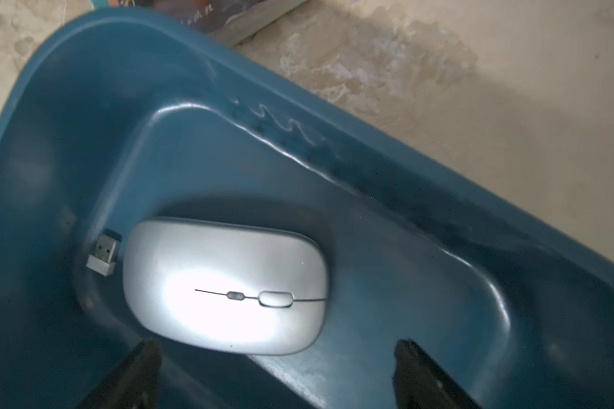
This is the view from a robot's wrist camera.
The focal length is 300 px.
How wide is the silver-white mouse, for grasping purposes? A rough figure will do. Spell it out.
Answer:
Six centimetres
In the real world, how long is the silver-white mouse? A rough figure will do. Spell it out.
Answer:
Ten centimetres
